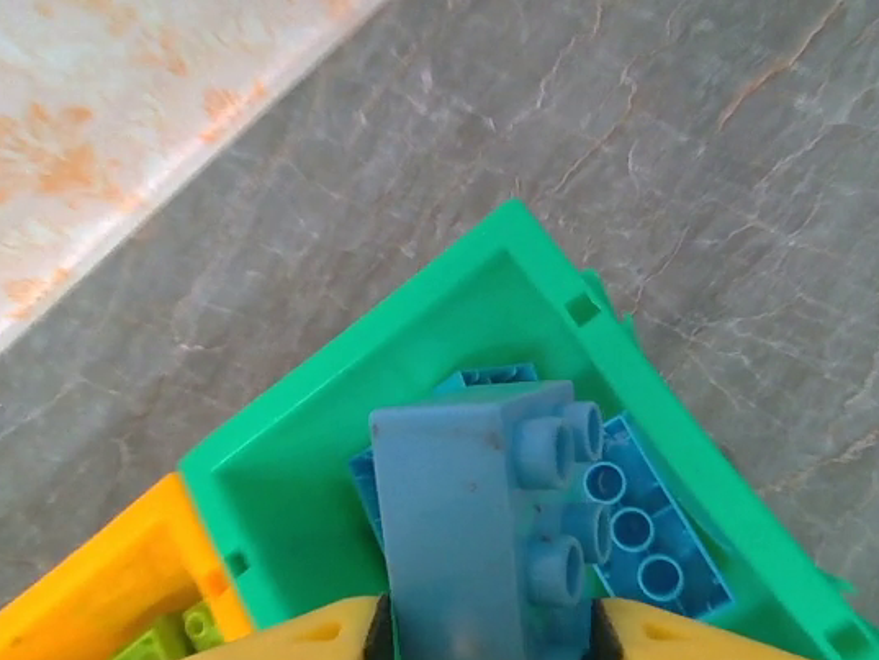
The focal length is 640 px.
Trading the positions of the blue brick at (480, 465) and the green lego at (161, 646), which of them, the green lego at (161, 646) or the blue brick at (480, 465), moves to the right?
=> the green lego
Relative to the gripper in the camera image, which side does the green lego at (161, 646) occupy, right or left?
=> left
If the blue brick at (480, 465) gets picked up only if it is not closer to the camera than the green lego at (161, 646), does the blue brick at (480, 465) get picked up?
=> no
